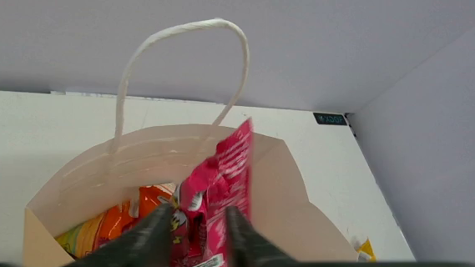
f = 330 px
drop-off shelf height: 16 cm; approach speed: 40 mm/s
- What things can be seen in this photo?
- A pale paper bag holding pink, red and orange packets, a small dark object near the wall, part of a yellow item at the right, and blurry dark gripper parts at the bottom.
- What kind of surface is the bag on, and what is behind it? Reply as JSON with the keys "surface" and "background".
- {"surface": "white flat surface", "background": "plain grey walls"}
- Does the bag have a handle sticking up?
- Yes, it does.
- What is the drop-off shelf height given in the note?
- 16 cm
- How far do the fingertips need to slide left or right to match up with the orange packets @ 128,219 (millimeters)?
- 66 mm left
